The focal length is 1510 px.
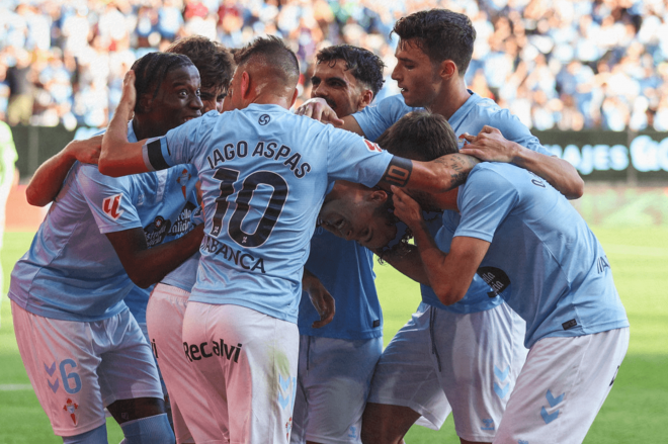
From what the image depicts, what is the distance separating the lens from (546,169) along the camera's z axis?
7.06 m

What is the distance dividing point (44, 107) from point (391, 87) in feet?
27.2

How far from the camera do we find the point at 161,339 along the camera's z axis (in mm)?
7023

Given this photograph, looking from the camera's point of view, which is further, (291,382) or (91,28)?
(91,28)

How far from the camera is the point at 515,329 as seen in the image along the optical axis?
8125 millimetres

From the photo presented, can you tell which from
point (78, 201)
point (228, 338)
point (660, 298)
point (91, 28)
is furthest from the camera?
point (91, 28)

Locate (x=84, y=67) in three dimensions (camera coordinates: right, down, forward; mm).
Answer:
(-5970, -3706, 36156)

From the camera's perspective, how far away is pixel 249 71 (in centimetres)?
671

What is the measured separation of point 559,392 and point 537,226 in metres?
0.71

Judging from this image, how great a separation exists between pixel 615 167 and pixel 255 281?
2899cm

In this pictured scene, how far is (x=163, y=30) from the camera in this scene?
128 ft

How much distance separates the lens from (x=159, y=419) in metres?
7.92

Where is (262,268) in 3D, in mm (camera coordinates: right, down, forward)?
(-286, 187, 6055)

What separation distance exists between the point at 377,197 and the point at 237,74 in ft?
2.80

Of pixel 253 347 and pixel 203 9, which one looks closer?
pixel 253 347

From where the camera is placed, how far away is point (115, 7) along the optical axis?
39.4 metres

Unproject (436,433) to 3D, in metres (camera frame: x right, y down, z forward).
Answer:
(0.78, 1.60, 11.42)

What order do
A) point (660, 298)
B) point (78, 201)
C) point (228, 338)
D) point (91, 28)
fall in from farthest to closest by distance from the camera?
point (91, 28), point (660, 298), point (78, 201), point (228, 338)

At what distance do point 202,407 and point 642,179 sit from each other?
28.4m

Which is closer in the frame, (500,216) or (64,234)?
(500,216)

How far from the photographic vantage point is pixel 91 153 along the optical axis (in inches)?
275

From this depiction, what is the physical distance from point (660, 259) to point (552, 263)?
2140 cm

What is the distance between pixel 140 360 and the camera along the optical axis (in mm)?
8133
